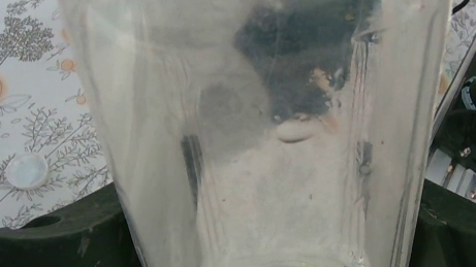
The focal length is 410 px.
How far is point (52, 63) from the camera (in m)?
0.401
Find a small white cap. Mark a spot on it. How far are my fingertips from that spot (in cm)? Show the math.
Where the fingertips would meet: pixel (279, 146), depth ≈ 14.9 cm
Small white cap: pixel (26, 172), depth ≈ 34.8 cm
Forward = object depth − fingertip depth = 34.8 − 14.9 = 19.9 cm
Right of the fingertips ≈ -21.8 cm
Down from the fingertips ≈ 4.8 cm
Distance = √(forward² + right² + down²) = √(19.9² + (-21.8)² + 4.8²) = 29.9 cm
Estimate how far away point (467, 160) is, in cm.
47.7
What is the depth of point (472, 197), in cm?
46.2
